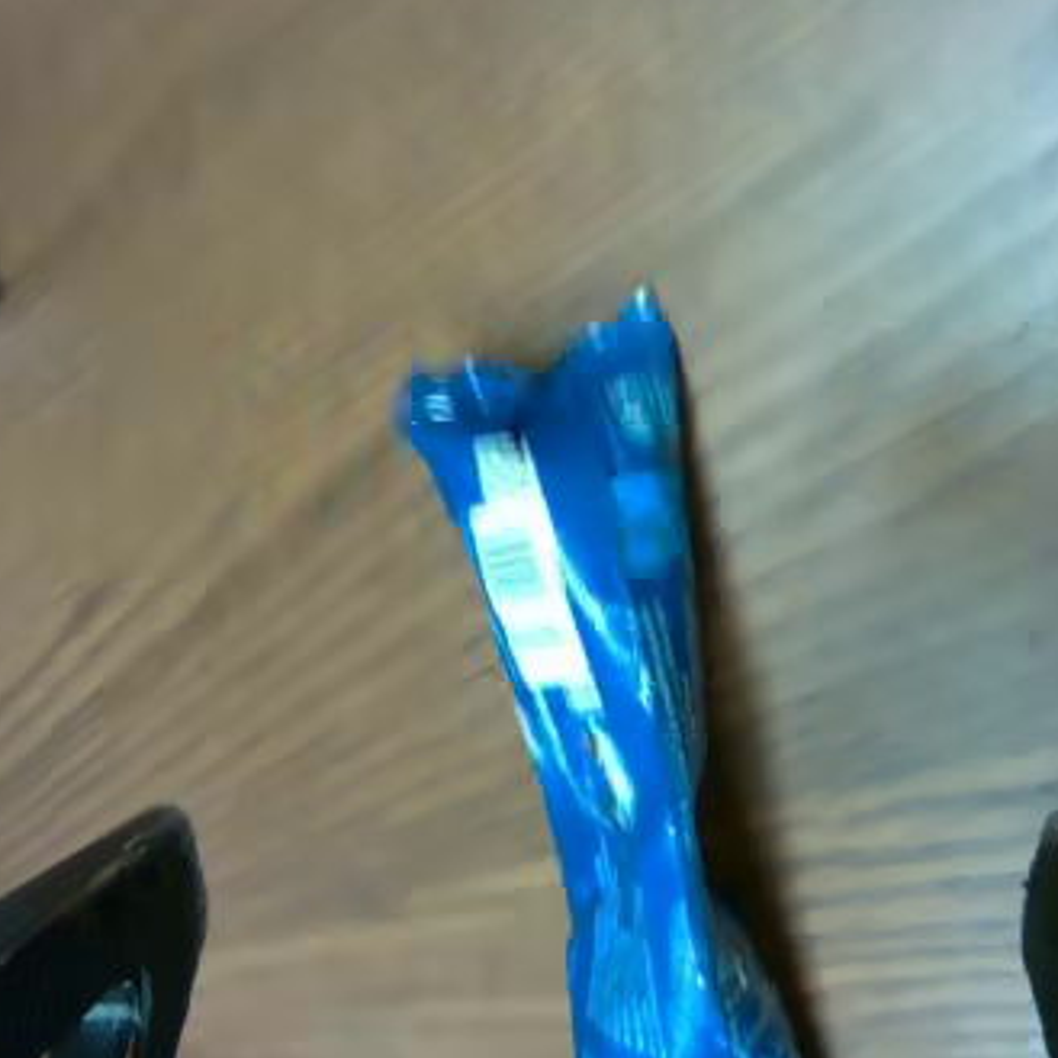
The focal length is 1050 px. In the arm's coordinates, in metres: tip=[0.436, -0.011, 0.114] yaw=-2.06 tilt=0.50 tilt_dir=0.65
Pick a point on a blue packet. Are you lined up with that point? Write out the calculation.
Blue packet: at (548, 445)
Going straight down, the gripper lands at: (899, 535)
Offset right in the picture ≈ -0.063 m
Offset up in the picture ≈ 0.016 m
Picture right, in the arm's axes = (cos(yaw), sin(yaw)) = (cos(-2.06), sin(-2.06)) = (-0.470, -0.883)
Picture up, in the arm's axes = (-sin(yaw), cos(yaw)) = (0.883, -0.470)
Move = offset right · picture right + offset up · picture up = -0.063 · (-0.470, -0.883) + 0.016 · (0.883, -0.470) = (0.044, 0.048) m
Goal = tip + move = (0.436, -0.011) + (0.044, 0.048) = (0.480, 0.037) m
Distance to move = √(0.044² + 0.048²) = 0.065 m
Lined up (within 0.02 m)? 0.065 ≥ 0.02, so no
